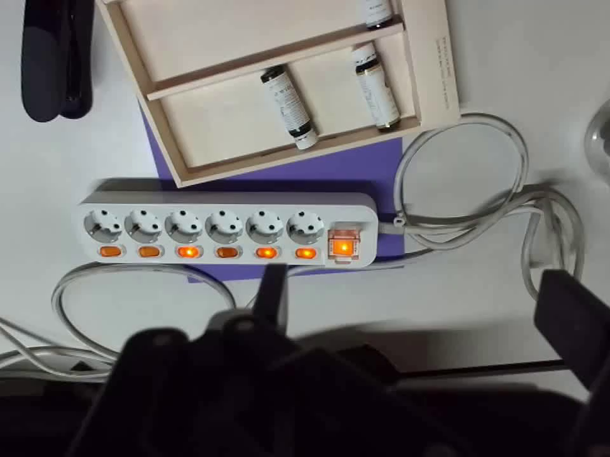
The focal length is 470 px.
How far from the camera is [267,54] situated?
439 millimetres

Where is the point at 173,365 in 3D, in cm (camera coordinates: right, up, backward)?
(-2.8, -2.9, -10.0)

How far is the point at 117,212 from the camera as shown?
1.614 feet

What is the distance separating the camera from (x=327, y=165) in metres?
0.490

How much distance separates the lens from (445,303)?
56.3 centimetres

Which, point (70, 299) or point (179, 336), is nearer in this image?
point (179, 336)

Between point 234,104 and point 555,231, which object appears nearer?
point 234,104

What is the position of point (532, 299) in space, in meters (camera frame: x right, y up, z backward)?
(0.277, -0.086, -0.554)

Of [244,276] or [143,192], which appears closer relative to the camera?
[143,192]

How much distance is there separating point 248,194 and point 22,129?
9.34 inches

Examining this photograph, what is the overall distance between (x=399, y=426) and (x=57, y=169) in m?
0.526

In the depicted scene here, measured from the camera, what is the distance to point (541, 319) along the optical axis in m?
0.155

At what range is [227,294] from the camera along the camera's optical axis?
0.567 metres

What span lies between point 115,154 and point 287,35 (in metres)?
0.219

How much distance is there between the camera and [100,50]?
45.2 centimetres

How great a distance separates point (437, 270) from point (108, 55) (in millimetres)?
413

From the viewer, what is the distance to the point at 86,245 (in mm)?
510

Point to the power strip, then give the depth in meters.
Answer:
(227, 226), 0.503 meters
